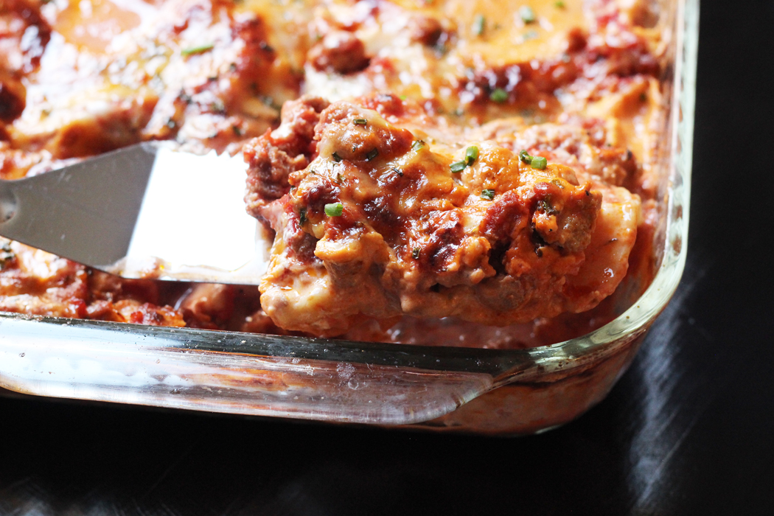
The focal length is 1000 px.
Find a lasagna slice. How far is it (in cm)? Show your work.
Pixel: (434, 217)
Edge pixels: (248, 208), (635, 227)
Size in pixels = sqrt((635 - 248)^2 + (227 - 208)^2) = 387 px
Actual size ≈ 10.0 cm
Depth = focal length * actual size / size in pixels = 1000 * 10.0 / 387 = 25.8 cm
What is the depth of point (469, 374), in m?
0.253
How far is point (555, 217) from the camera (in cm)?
25.2
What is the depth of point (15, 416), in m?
0.317
